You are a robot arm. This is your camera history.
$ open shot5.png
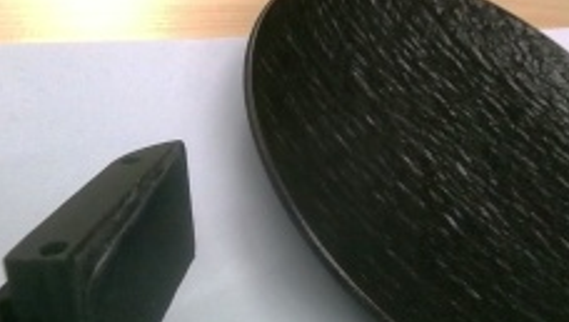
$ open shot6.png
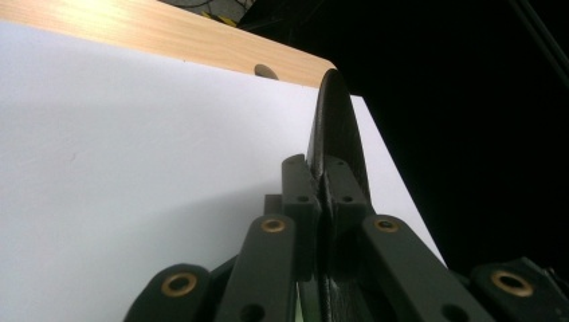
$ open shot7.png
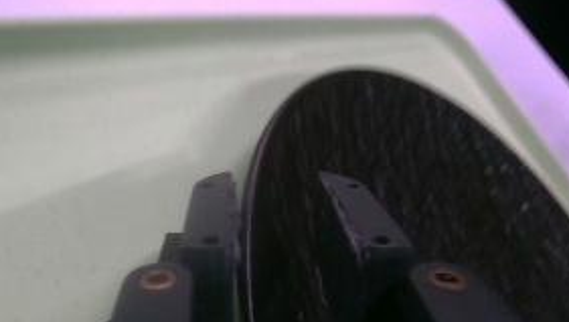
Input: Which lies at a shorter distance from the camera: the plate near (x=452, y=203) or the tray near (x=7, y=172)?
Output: the tray
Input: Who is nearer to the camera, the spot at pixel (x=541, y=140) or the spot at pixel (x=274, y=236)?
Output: the spot at pixel (x=274, y=236)
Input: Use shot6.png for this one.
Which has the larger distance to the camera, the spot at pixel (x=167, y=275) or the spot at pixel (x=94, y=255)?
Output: the spot at pixel (x=94, y=255)
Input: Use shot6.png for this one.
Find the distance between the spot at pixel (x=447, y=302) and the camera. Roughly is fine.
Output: 0.05m
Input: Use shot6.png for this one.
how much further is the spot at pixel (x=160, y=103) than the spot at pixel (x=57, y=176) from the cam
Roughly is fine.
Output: 0.08m
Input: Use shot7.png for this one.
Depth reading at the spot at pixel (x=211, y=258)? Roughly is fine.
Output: 0.07m
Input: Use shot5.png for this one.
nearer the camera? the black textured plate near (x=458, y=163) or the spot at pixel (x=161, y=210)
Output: the spot at pixel (x=161, y=210)
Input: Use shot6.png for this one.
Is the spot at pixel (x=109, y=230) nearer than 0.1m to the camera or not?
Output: no
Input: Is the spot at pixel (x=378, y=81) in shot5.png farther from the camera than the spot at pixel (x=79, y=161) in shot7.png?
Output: yes
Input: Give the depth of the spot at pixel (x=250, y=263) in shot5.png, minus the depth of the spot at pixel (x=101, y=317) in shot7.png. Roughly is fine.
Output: 0.06m
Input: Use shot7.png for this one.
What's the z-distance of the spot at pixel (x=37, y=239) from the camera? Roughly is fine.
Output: 0.09m
